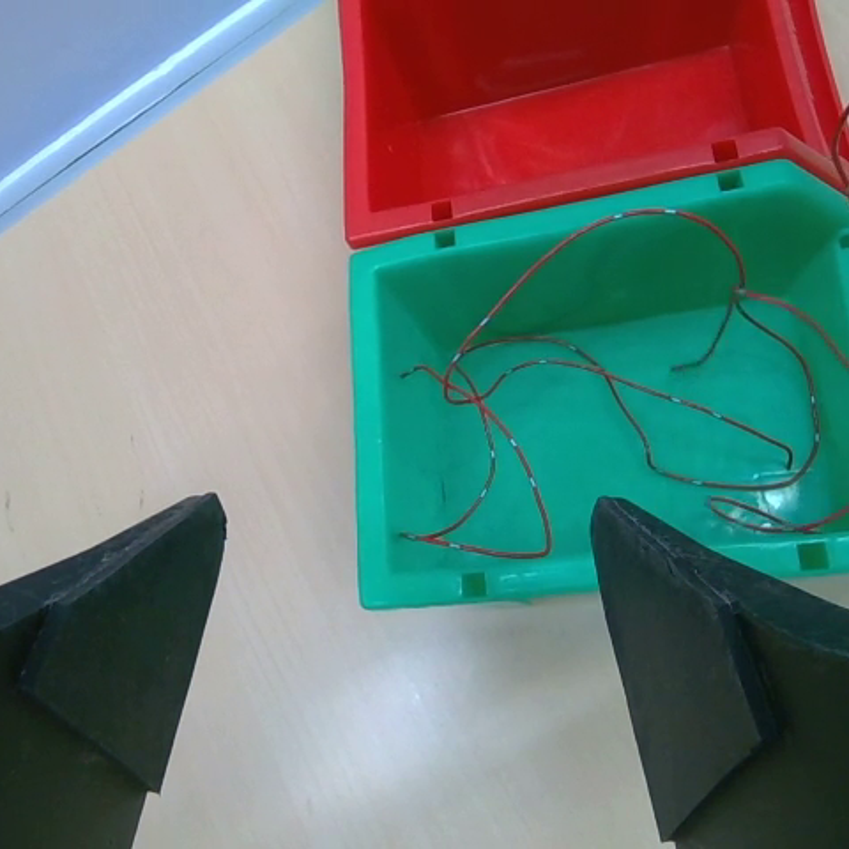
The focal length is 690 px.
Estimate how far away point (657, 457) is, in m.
0.266
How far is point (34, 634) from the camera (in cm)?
8.1
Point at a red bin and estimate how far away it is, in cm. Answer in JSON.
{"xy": [492, 107], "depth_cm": 32.3}
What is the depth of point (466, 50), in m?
0.293
